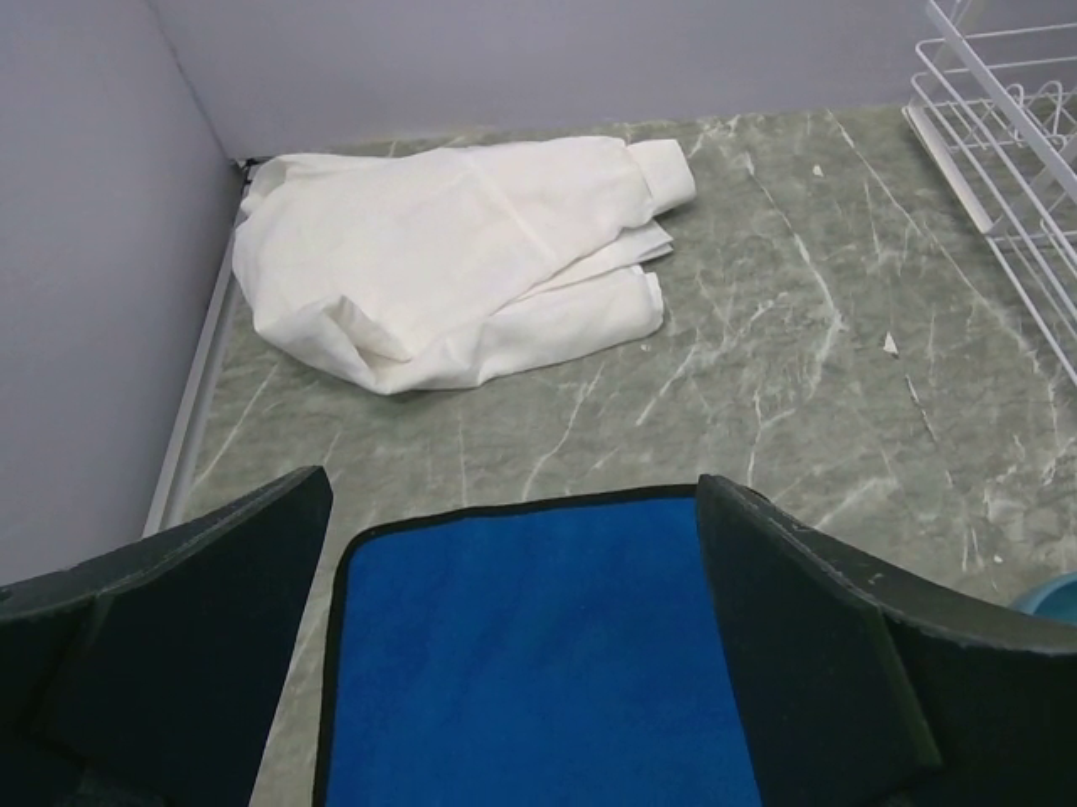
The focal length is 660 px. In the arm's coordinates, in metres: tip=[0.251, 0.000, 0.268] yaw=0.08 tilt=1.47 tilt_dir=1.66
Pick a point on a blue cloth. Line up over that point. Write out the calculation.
Blue cloth: at (529, 656)
Spot straight below the gripper: (550, 697)
Gap right in the image ~ -0.012 m
Gap up in the image ~ 0.021 m
Image right, in the arm's axes = (cos(yaw), sin(yaw)) = (cos(0.08), sin(0.08)) = (0.997, 0.080)
Image up, in the arm's axes = (-sin(yaw), cos(yaw)) = (-0.080, 0.997)
Move = gap right * image right + gap up * image up = -0.012 * (0.997, 0.080) + 0.021 * (-0.080, 0.997) = (-0.014, 0.020) m
New position = tip + move = (0.251, 0.000) + (-0.014, 0.020) = (0.237, 0.020) m
Distance to move = sqrt((-0.014)**2 + 0.020**2) = 0.024 m
Lined up already (within 0.02 m)? 0.024 >= 0.02, so no
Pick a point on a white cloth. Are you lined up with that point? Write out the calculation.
White cloth: at (443, 268)
Spot straight below the gripper: (550, 697)
Gap right in the image ~ -0.085 m
Gap up in the image ~ 0.310 m
Image right, in the arm's axes = (cos(yaw), sin(yaw)) = (cos(0.08), sin(0.08)) = (0.997, 0.080)
Image up, in the arm's axes = (-sin(yaw), cos(yaw)) = (-0.080, 0.997)
Move = gap right * image right + gap up * image up = -0.085 * (0.997, 0.080) + 0.310 * (-0.080, 0.997) = (-0.110, 0.302) m
New position = tip + move = (0.251, 0.000) + (-0.110, 0.302) = (0.141, 0.302) m
Distance to move = sqrt((-0.110)**2 + 0.302**2) = 0.321 m
Lined up (within 0.02 m)? 0.321 >= 0.02, so no
